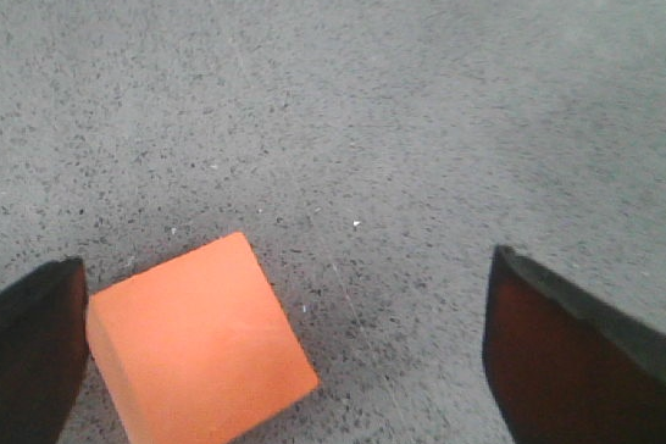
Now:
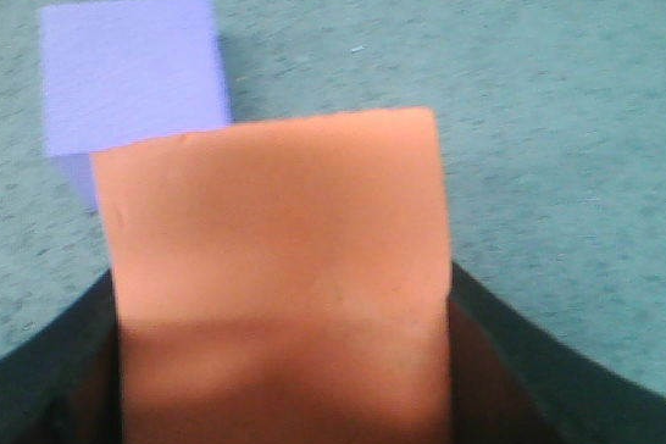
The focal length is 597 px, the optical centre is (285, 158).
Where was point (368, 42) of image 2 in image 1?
out of view
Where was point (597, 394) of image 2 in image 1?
on the gripper
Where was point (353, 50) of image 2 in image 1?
out of view
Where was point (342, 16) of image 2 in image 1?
out of view
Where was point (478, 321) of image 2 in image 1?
on the gripper
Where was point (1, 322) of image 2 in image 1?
out of view
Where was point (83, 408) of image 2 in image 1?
on the gripper
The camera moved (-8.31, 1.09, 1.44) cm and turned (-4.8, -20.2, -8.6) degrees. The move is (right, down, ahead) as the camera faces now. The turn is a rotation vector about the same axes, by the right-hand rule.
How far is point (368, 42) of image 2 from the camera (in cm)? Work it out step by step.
Same point in image 1: out of view, so can't triangulate
Depth: about 28.9 cm
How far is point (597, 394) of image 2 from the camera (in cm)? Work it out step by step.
Same point in image 1: it moves with the camera, so can't triangulate
Depth: about 7.1 cm
